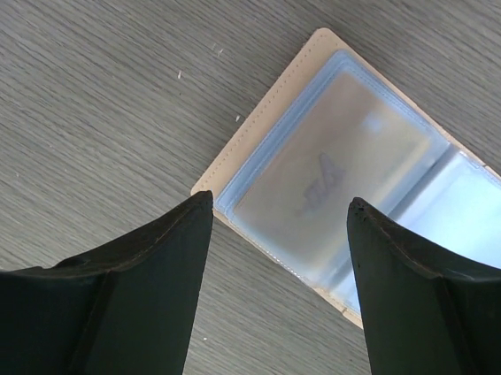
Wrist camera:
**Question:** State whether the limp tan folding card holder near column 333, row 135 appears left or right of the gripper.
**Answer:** Right.

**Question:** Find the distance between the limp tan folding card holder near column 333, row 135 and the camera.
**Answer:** Approx. 6.5 inches.

